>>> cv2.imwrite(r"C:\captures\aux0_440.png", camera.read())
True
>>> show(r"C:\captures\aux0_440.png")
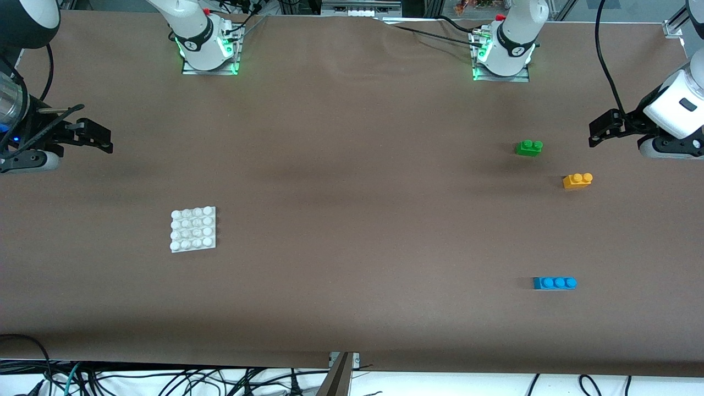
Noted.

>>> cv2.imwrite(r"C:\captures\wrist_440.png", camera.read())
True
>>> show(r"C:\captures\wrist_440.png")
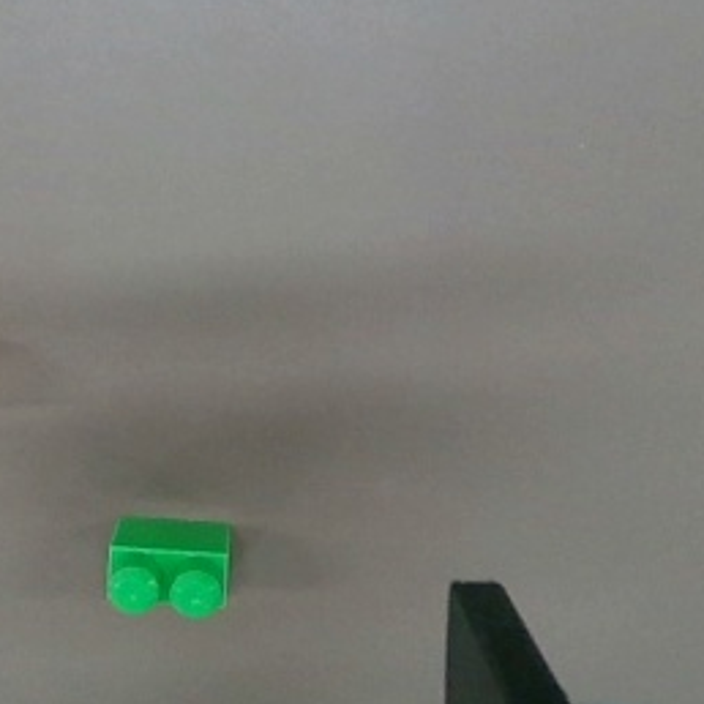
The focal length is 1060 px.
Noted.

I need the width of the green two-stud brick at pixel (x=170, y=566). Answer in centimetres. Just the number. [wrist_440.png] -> 6.3
